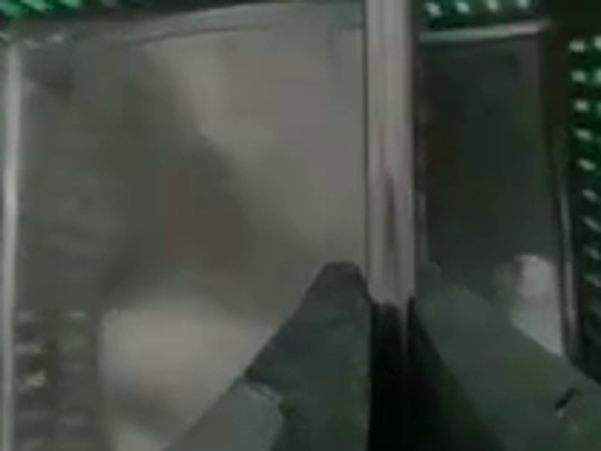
point x=547, y=394 z-depth (centimetres): 7.3
point x=168, y=130 depth from viewpoint (centimetres): 16.6
camera depth of point x=122, y=176 (centimetres): 16.9
distant one of point x=320, y=443, point x=478, y=7: point x=478, y=7
depth of point x=524, y=199 (centimetres): 20.2
depth to point x=84, y=331 (centimetres): 17.0
